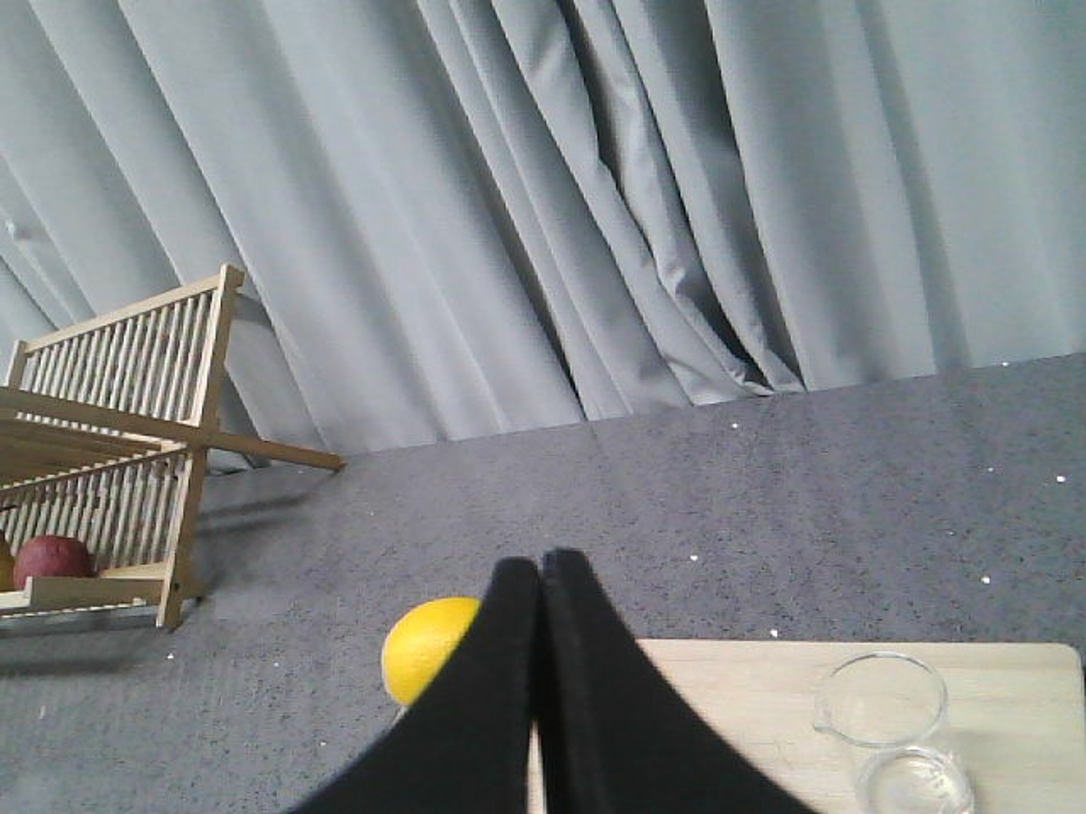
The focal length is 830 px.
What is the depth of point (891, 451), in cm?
60.9
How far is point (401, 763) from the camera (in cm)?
6.7
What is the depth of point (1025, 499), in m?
0.511
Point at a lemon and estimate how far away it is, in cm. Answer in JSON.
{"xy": [419, 643], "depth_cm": 48.8}
